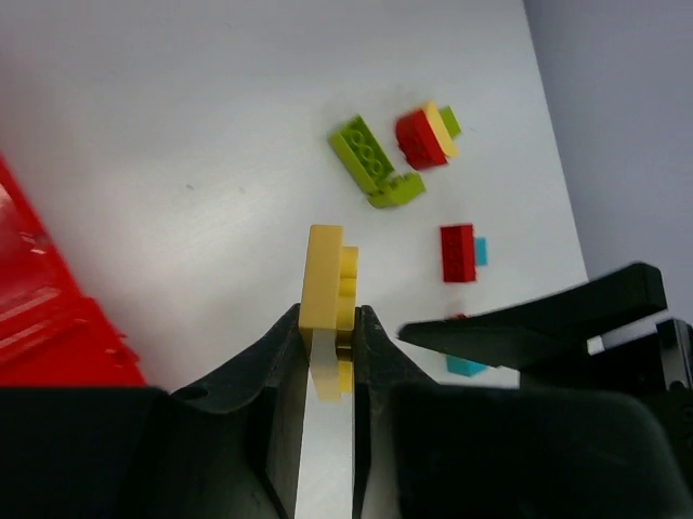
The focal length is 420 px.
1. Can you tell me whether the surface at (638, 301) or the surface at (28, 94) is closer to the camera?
That's the surface at (638, 301).
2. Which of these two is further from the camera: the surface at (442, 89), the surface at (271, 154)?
The surface at (442, 89) lies farther out.
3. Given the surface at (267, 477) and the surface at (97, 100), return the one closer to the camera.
The surface at (267, 477), it seems.
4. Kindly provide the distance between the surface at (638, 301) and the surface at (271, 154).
Around 276 mm.
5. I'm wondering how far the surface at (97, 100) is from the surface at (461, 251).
347 mm
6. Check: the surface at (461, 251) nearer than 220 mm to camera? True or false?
false
